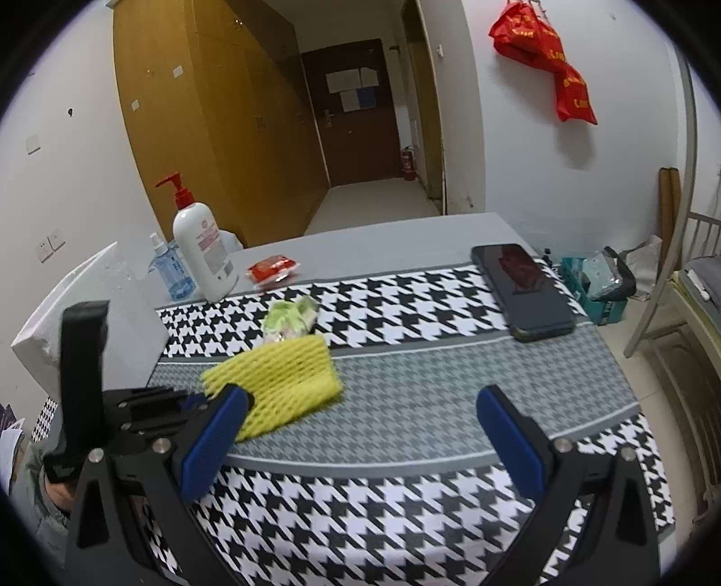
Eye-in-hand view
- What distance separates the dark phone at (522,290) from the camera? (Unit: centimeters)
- 26.0 centimeters
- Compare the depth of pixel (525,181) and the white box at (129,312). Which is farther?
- pixel (525,181)
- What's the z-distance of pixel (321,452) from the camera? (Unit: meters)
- 0.184 meters
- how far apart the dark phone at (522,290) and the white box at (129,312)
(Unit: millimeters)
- 461 millimeters
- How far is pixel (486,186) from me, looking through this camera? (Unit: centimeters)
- 107.2 centimeters
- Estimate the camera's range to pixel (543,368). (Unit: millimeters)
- 198 millimeters
